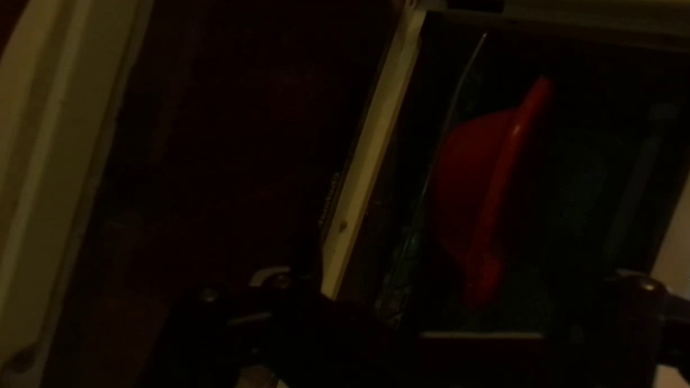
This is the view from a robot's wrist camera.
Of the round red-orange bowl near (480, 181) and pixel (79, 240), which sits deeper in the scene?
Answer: the round red-orange bowl near (480, 181)
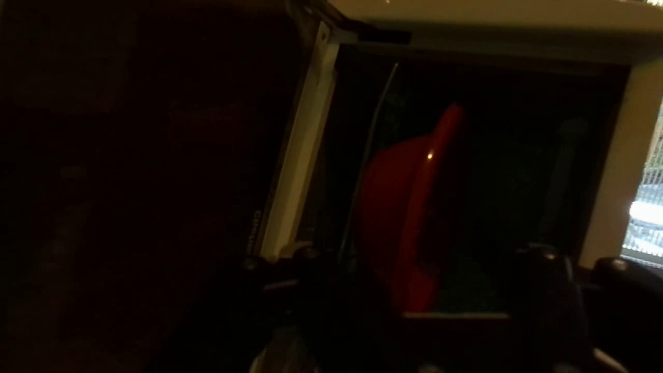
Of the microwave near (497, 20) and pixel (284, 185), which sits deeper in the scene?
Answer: pixel (284, 185)
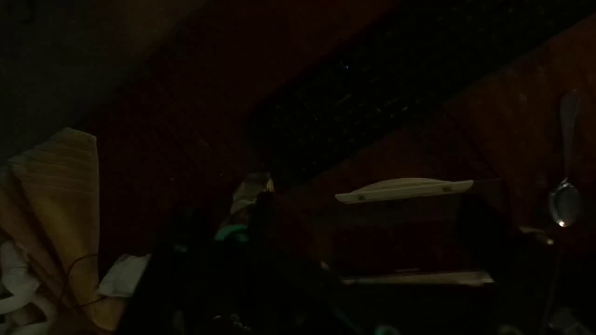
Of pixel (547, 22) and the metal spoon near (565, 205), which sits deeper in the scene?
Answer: the metal spoon near (565, 205)
